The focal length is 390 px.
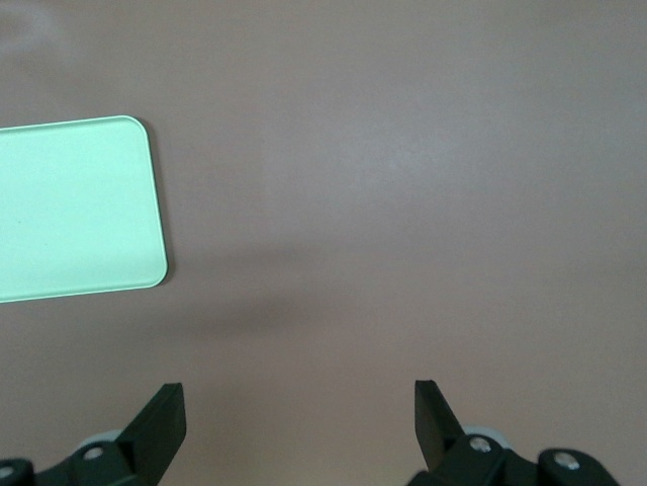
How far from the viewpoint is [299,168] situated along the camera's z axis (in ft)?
1.97

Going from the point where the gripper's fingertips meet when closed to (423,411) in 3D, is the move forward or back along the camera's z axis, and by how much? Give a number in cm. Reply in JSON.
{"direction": "back", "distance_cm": 2.8}

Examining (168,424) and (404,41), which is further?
(404,41)

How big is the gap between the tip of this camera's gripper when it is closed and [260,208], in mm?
469

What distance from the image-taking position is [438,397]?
0.435 ft

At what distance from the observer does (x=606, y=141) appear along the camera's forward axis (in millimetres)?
593

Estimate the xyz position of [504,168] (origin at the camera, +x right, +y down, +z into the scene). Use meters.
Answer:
(0.275, -0.117, 0.599)

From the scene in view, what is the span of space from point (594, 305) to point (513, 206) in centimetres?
21.3

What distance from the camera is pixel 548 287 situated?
2.040ft

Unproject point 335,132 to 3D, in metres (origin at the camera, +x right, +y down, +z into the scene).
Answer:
(0.014, -0.171, 0.594)

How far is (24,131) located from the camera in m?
0.59

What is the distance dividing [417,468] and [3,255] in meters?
0.76

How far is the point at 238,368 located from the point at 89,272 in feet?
0.92

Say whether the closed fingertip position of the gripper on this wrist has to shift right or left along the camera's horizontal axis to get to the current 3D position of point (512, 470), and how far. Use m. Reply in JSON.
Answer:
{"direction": "right", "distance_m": 0.059}

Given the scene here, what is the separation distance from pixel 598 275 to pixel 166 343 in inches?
27.79

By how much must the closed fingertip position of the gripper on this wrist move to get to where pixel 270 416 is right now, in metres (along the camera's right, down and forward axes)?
(-0.082, 0.227, 0.487)

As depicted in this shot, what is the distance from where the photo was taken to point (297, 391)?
0.65 metres

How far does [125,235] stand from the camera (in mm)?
612

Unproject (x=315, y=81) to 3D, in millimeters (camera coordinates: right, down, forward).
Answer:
(-15, -244, 585)

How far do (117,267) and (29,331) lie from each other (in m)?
0.19

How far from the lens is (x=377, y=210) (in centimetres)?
60.8

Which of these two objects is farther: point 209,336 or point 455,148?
point 209,336

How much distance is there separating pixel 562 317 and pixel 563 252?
4.17 inches

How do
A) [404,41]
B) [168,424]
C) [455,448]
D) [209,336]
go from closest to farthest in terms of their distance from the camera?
[455,448], [168,424], [404,41], [209,336]

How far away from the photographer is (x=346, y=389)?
2.114 ft

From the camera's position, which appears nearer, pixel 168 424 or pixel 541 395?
pixel 168 424

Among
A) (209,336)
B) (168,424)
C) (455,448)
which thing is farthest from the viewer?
(209,336)
